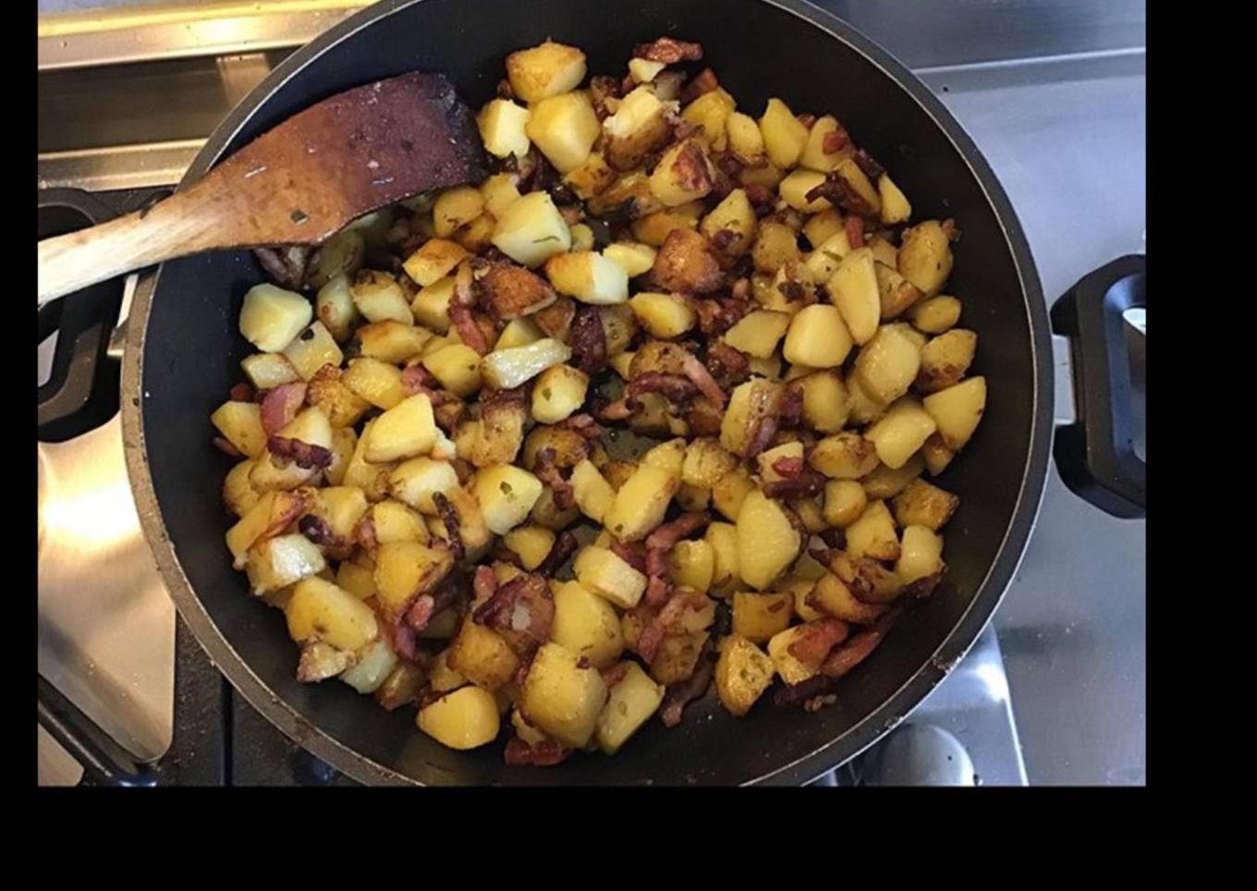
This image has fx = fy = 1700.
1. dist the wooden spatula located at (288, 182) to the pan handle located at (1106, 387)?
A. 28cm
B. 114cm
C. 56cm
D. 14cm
A
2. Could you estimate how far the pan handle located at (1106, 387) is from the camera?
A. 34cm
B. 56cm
B
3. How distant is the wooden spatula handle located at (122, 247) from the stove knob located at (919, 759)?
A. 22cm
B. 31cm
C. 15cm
B
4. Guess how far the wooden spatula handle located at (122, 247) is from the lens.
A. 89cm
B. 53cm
B
